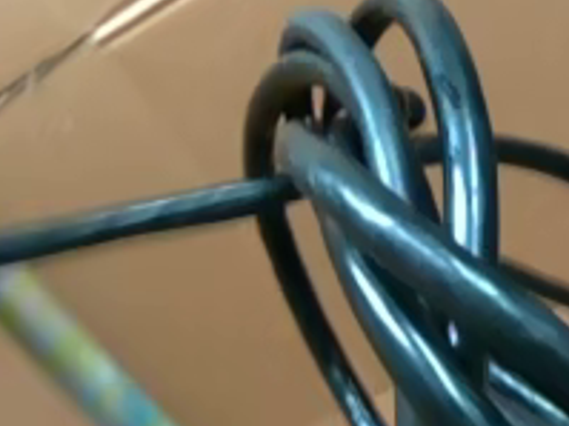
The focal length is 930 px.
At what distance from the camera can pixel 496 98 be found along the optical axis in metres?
0.762

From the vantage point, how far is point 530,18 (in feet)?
2.376

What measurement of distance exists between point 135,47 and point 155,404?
0.388 meters

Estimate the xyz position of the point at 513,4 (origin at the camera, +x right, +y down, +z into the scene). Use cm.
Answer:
(18.3, -16.7, 72.1)

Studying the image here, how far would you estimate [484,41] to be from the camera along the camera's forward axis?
0.741m

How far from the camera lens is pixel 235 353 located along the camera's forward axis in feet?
3.104

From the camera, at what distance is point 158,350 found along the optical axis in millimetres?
963

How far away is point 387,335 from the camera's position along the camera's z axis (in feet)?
0.278

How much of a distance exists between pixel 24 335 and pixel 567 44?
0.569 meters

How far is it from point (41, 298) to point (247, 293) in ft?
0.671

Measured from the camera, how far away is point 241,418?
988mm

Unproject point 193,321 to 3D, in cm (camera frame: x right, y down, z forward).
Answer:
(-8.4, 10.4, 93.5)

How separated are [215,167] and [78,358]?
25.9cm

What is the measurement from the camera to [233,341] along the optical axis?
938 mm

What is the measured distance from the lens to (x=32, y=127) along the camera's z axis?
2.829 ft

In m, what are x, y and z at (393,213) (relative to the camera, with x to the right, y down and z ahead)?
(0.010, 0.000, 0.086)

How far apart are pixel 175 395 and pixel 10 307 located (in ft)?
0.606
